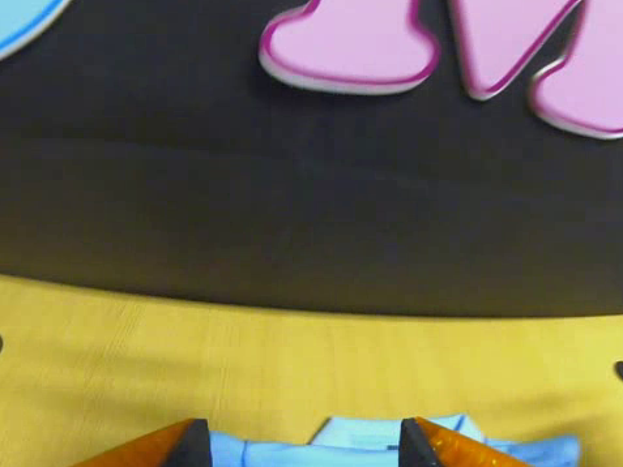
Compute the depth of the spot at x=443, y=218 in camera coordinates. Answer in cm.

37.7 centimeters

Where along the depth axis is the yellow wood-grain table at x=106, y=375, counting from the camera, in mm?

388 millimeters

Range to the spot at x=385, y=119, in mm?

300 millimeters

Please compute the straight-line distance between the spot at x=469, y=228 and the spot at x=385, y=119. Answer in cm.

16.2 centimeters

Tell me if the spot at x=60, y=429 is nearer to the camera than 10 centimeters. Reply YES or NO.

NO

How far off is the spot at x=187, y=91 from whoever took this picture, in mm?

267 millimeters

